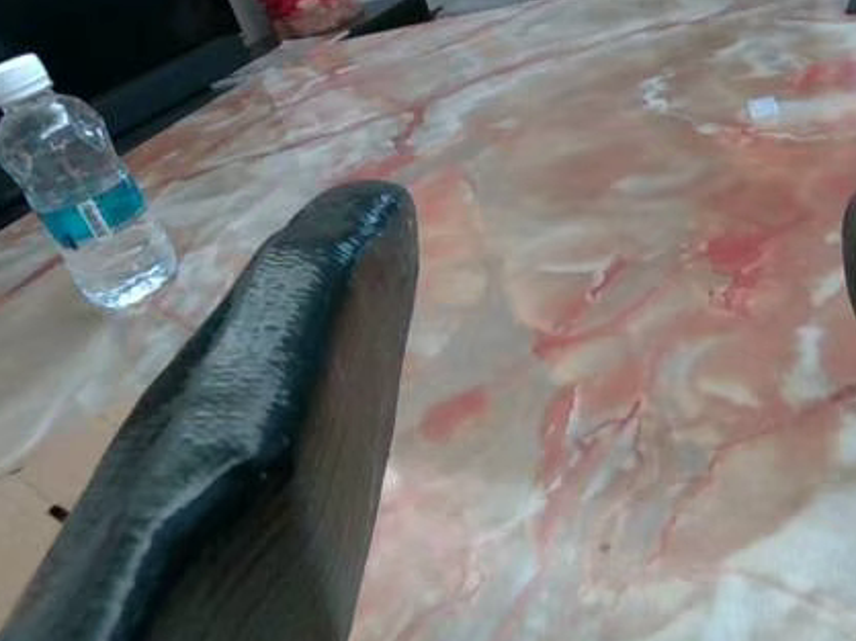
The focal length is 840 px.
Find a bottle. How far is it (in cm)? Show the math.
Pixel: (50, 140)
Edges: (2, 62), (147, 295)
Apparent size = √((147 − 2)² + (295 − 62)²) = 274 px
Actual size ≈ 13.7 cm
Distance from the camera = focal length × actual size ÷ apparent size = 840 × 13.7 ÷ 274 = 42.0 cm
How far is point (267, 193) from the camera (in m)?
0.560
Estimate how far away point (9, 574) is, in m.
0.271
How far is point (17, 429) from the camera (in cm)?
37.6
